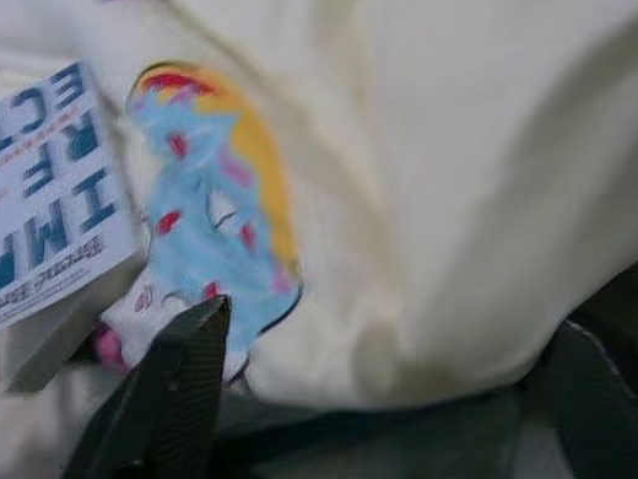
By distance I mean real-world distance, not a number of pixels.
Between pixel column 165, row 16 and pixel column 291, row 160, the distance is 0.14 m.
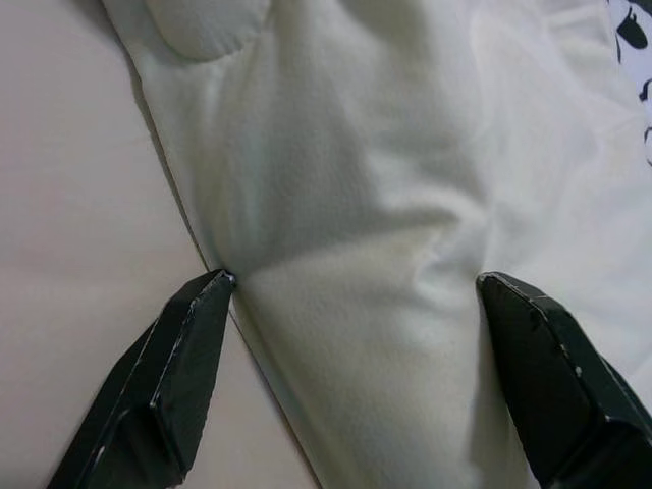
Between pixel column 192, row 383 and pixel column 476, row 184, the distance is 0.08 m.
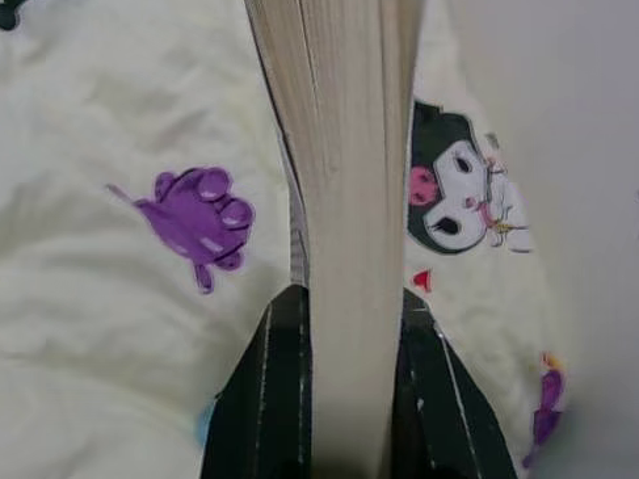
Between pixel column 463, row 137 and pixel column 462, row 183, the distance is 0.06 m.
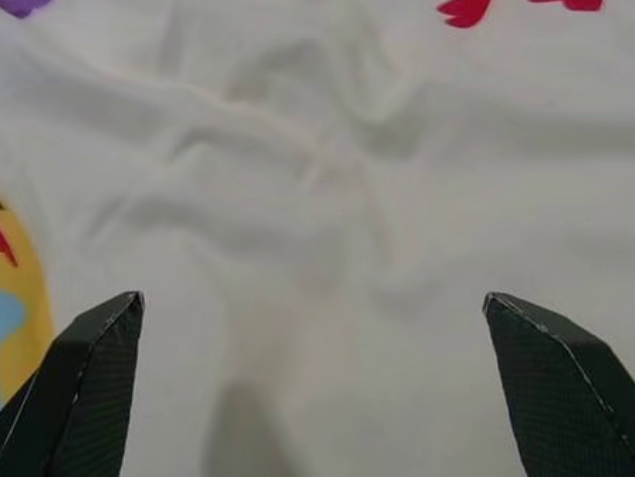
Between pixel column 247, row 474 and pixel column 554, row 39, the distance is 0.13 m.
